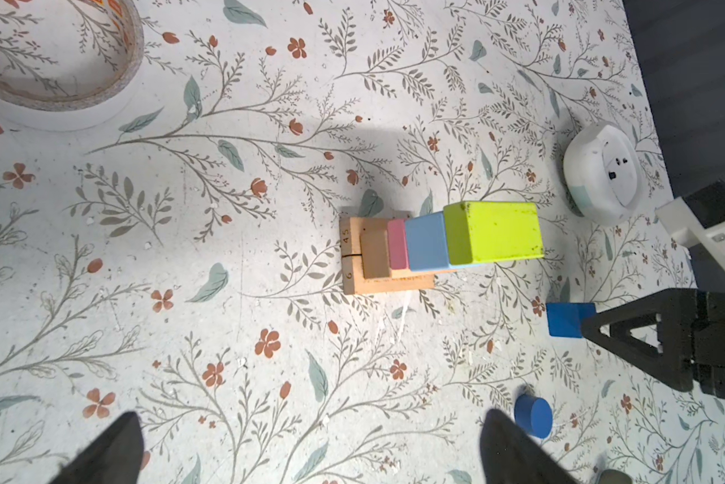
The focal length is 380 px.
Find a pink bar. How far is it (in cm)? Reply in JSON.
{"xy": [395, 227], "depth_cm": 23.5}
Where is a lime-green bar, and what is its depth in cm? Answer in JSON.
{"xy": [493, 232], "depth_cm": 19.8}
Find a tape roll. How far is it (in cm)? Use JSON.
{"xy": [33, 20], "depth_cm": 21.0}
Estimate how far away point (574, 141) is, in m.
0.417
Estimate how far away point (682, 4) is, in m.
0.582
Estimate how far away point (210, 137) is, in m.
0.245
